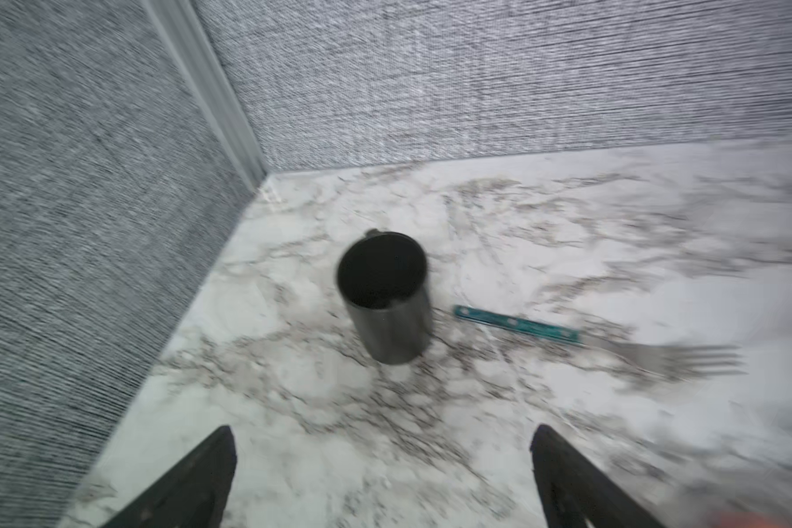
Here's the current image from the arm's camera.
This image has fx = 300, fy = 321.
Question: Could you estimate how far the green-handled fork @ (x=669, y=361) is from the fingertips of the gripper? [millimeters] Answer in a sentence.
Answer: The green-handled fork @ (x=669, y=361) sits 287 millimeters from the gripper's fingertips.

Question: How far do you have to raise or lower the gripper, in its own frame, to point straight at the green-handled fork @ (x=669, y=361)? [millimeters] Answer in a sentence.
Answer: The up/down offset of the green-handled fork @ (x=669, y=361) from the tool axis, in the tool frame, is 86 millimeters down.

